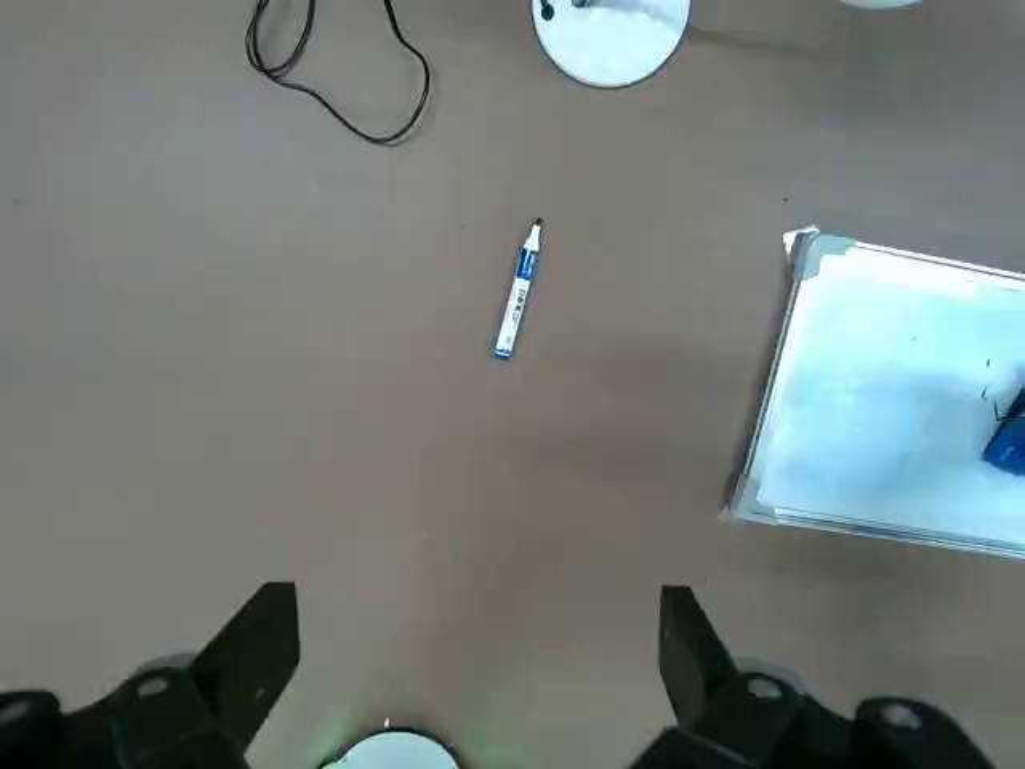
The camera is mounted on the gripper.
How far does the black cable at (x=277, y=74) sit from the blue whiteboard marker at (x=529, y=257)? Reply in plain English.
Around 277 millimeters, point to point.
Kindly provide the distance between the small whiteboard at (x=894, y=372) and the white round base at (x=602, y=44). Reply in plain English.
My estimate is 427 millimeters.
